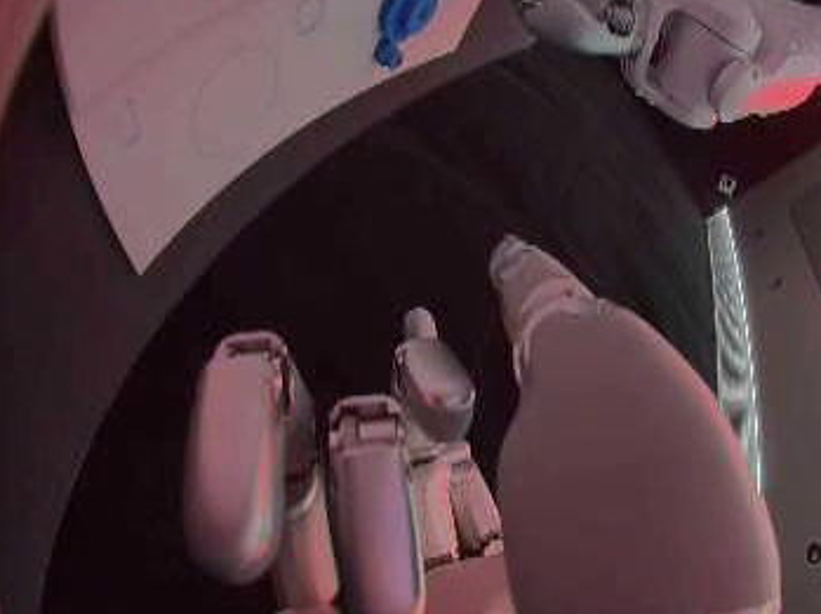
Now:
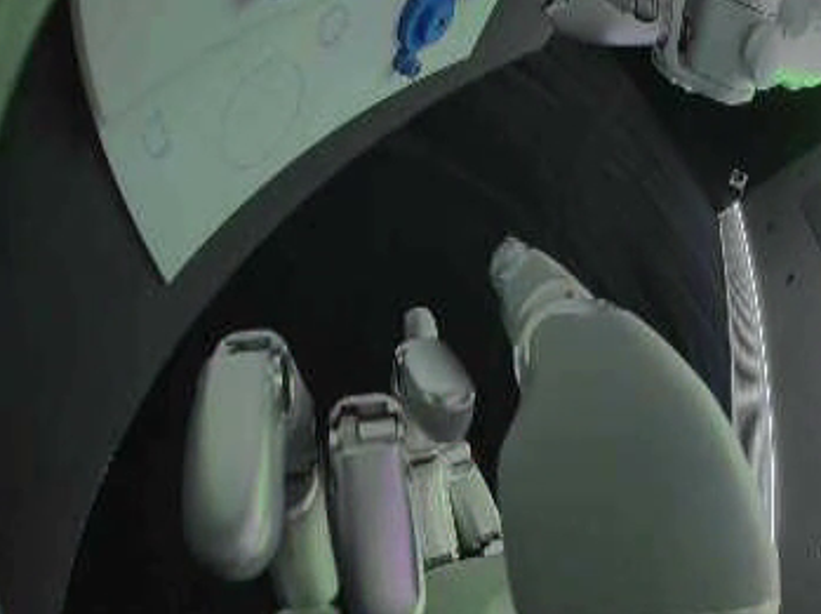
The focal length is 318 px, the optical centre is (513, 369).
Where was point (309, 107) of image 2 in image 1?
[285, 96]
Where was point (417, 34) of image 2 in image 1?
[399, 24]
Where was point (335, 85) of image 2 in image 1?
[312, 75]
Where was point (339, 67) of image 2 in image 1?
[317, 55]
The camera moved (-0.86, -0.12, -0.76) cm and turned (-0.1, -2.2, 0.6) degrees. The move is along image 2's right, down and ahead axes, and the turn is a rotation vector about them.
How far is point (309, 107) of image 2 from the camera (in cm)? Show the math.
In image 1: (285, 96)
Lens distortion: too large to triangulate
Depth by eye: about 17.2 cm
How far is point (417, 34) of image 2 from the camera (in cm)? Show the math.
In image 1: (399, 24)
Lens distortion: too large to triangulate
Depth by eye: about 20.3 cm
